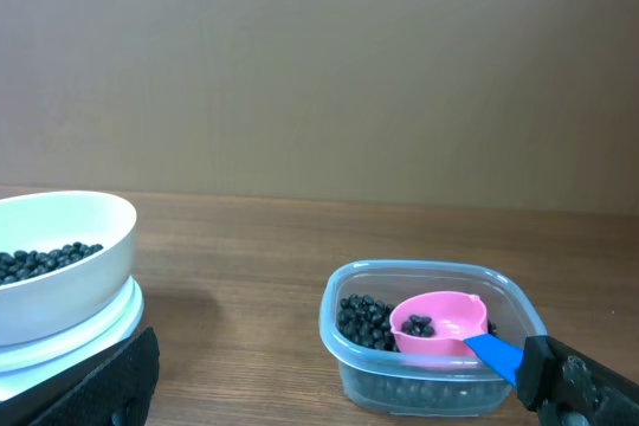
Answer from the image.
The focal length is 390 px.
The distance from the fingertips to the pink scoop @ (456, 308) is twenty-five centimetres.
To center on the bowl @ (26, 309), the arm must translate left.
